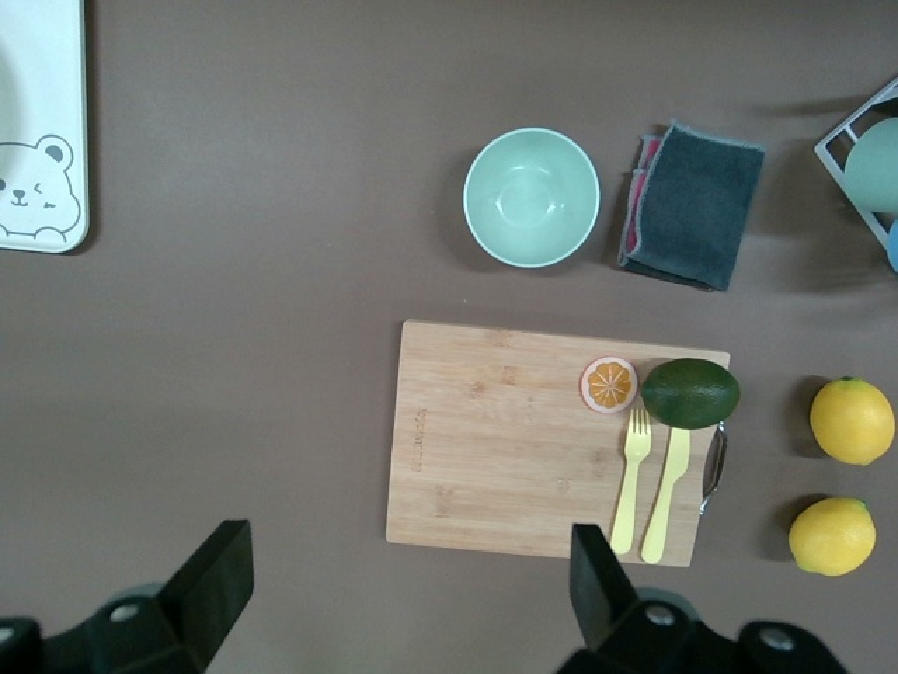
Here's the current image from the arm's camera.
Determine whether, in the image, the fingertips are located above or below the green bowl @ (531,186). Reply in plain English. In the image, the fingertips are below the green bowl @ (531,186).
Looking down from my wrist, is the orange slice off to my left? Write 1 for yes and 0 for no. 0
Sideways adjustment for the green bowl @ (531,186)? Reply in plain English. Close to 8.8 cm right.
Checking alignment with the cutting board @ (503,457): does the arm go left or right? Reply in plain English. right
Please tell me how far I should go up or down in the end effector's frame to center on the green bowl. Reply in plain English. Around 16.2 cm up, I think.
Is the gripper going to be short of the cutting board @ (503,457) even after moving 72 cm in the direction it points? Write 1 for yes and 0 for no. 0
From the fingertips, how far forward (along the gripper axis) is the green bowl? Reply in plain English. 36.6 cm along the approach axis.
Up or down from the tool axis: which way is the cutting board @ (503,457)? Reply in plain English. You'd move down.
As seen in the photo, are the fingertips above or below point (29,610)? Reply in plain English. In the photo, the fingertips are above point (29,610).
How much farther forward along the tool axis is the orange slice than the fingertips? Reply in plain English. 37.3 cm more.
